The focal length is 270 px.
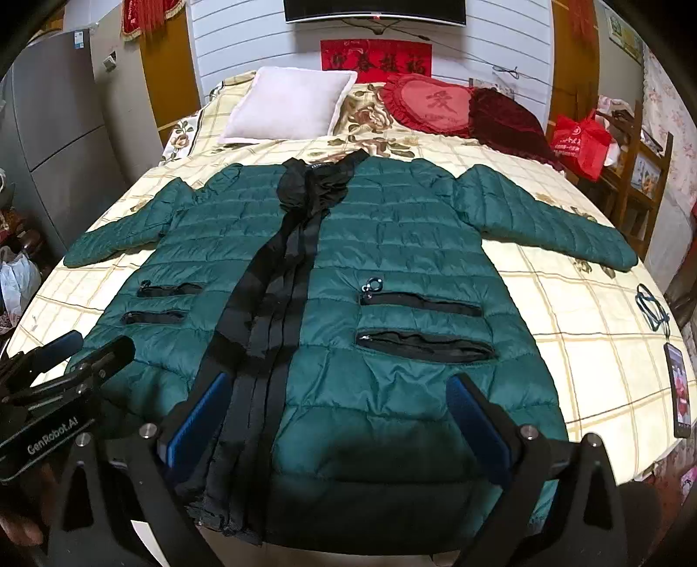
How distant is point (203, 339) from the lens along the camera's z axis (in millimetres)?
188

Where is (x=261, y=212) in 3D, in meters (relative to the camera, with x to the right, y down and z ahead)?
(-0.104, -0.118, 0.342)

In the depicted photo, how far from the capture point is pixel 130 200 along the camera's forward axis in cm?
54.5

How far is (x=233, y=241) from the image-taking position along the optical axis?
29.4 cm

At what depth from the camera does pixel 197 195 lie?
1.340 feet

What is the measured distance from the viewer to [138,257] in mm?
353

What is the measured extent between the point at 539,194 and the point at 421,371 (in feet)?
1.813

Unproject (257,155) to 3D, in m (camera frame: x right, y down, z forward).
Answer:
(-0.217, -0.390, 0.632)

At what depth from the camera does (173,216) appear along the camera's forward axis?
35.6 cm

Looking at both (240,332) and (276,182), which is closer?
(240,332)

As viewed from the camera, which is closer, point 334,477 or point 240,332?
point 334,477

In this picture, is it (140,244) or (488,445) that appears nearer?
(488,445)

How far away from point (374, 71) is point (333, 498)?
132.7 centimetres

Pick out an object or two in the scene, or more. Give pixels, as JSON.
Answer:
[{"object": "red bag", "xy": [580, 140]}, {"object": "phone", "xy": [680, 388]}, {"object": "lanyard", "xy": [651, 305]}]

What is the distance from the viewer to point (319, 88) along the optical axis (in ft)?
2.310

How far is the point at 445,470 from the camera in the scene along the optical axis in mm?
123

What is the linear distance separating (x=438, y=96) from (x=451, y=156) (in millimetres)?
544

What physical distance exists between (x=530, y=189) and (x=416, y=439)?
0.607 metres
